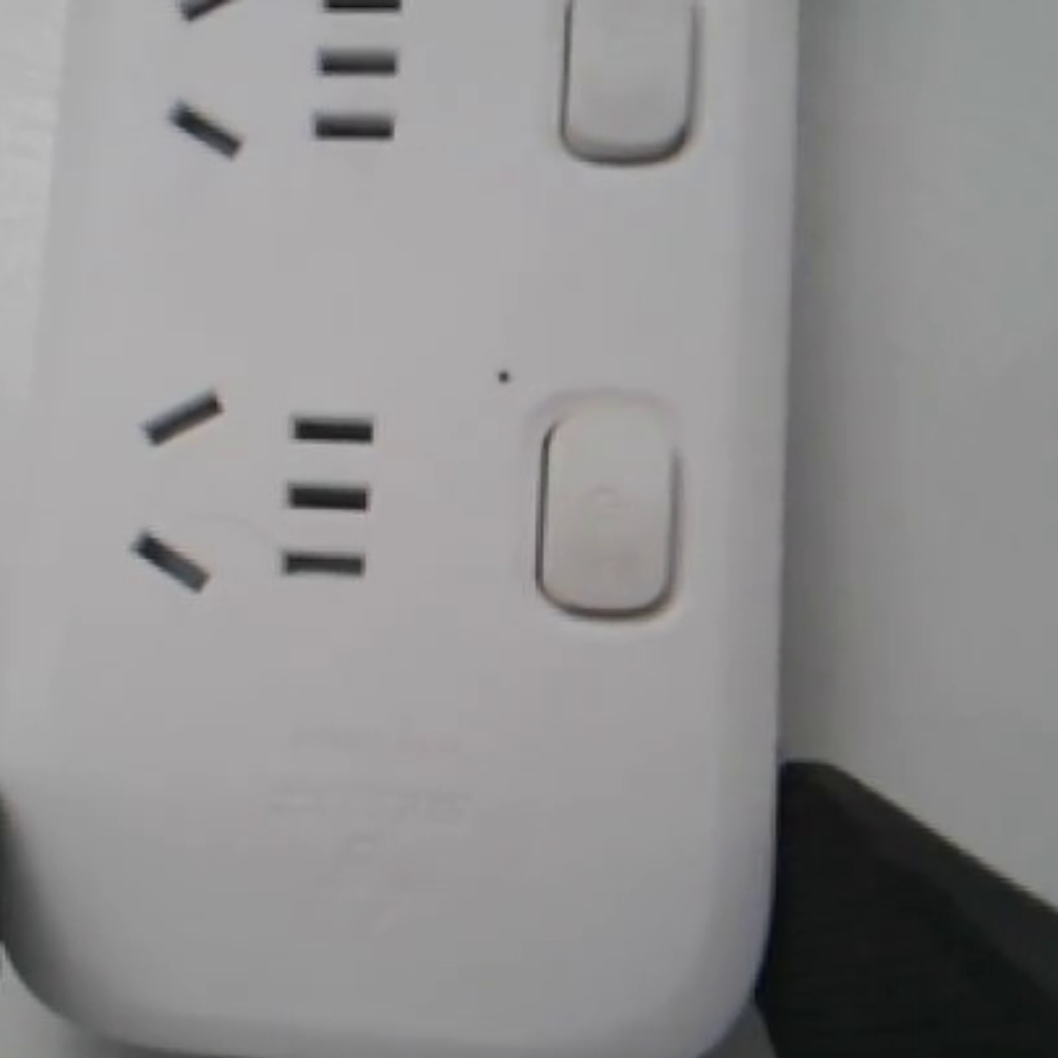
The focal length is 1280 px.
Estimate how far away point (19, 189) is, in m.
0.15
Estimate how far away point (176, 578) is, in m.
0.12
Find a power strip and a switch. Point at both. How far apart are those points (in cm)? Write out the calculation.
Power strip: at (387, 764), depth: about 11.1 cm
Switch: at (630, 50), depth: about 12.0 cm
Gap in the image plane: about 6.9 cm
Depth gap = 12.0 - 11.1 = 0.9 cm
Distance = sqrt(gap in the image plane^2 + depth gap^2) = sqrt(6.9^2 + 0.9^2) = 7.0 cm
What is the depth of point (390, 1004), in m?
0.11
